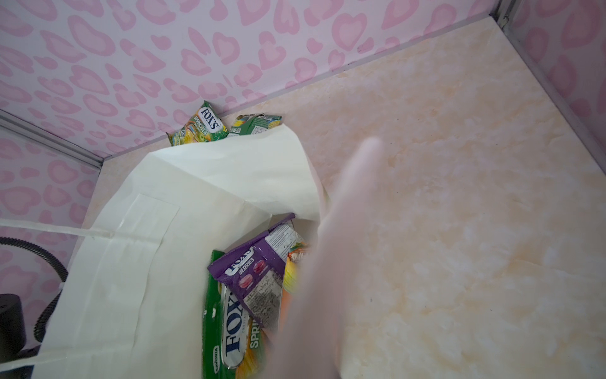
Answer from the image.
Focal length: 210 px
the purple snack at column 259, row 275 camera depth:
269 millimeters
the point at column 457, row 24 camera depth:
444 millimeters
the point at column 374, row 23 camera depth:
441 millimeters
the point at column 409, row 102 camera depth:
404 millimeters
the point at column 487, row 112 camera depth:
348 millimeters
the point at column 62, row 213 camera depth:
654 millimeters
